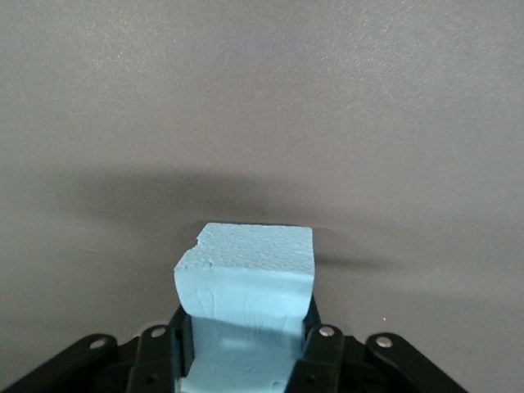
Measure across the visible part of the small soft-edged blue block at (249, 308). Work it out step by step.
True size ≈ 4.8 cm
Endpoints: (184, 308), (308, 308)
Apparent size = 308 - 184 = 124 px
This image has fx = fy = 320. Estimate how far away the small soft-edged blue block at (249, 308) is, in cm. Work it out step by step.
Depth = focal length * true size / apparent size = 320 * 4.8 / 124 = 12.4 cm
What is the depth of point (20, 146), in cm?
19.6
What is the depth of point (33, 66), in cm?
18.5
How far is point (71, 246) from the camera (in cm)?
20.8
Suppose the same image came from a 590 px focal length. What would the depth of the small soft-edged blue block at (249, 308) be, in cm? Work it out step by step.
Depth = focal length * true size / apparent size = 590 * 4.8 / 124 = 22.8 cm
